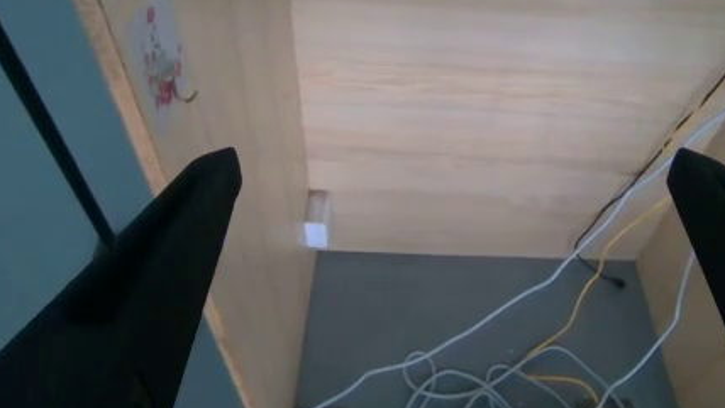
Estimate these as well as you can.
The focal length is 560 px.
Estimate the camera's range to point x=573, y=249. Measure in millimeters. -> 1246 millimeters.
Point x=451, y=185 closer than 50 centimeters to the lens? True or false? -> False.
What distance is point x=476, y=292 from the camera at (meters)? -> 1.225 meters.
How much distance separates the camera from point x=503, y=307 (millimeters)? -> 1201 millimeters.
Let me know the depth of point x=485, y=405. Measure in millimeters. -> 1087 millimeters.
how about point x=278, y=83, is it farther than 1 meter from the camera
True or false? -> False.
